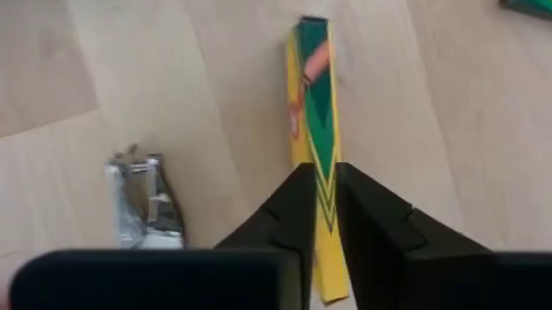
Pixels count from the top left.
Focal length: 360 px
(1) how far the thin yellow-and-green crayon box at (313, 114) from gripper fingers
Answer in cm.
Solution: 2.0 cm
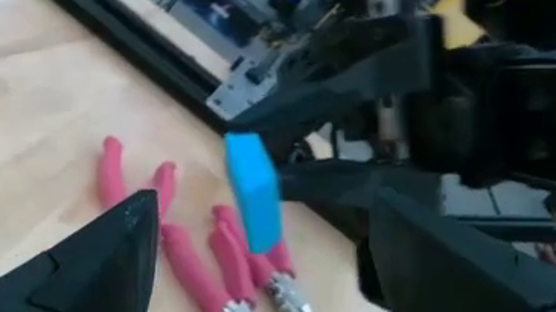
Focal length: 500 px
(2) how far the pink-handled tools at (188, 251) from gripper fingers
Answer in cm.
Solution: 25.9 cm
